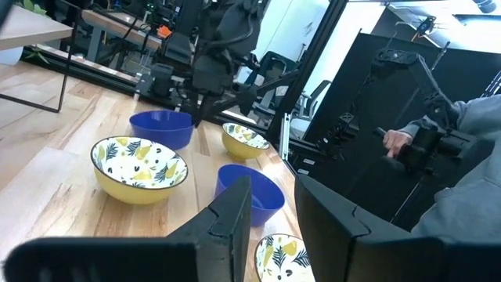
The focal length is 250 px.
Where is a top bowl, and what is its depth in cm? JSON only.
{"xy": [239, 142], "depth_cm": 56.6}
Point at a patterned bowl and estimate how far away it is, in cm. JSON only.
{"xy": [139, 168], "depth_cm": 38.5}
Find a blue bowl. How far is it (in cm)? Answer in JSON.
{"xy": [268, 200], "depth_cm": 46.3}
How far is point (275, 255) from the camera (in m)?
0.320
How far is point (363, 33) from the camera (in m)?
3.033
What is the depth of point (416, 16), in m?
3.783
